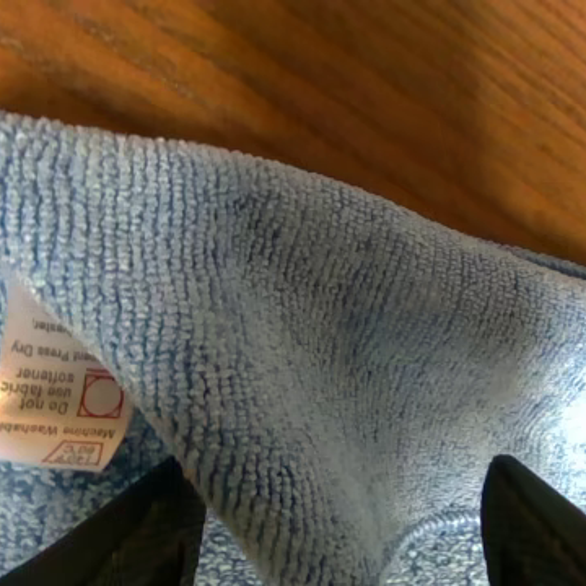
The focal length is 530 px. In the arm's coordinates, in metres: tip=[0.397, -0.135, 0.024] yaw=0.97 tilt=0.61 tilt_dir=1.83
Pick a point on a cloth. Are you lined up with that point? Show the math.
Cloth: at (345, 349)
Where the gripper would land, going straight down: (332, 480)
Error right in the image ≈ 0.008 m
Error up in the image ≈ 0.022 m
Image right, in the arm's axes = (cos(yaw), sin(yaw)) = (cos(0.97), sin(0.97)) = (0.565, 0.825)
Image up, in the arm's axes = (-sin(yaw), cos(yaw)) = (-0.825, 0.565)
Move = error right × image right + error up × image up = 0.008 × (0.565, 0.825) + 0.022 × (-0.825, 0.565) = (-0.014, 0.019) m
New position = tip + move = (0.397, -0.135) + (-0.014, 0.019) = (0.383, -0.116) m
Distance to move = √((-0.014)² + 0.019²) = 0.024 m
Lined up (within 0.02 m)? 0.024 ≥ 0.02, so no
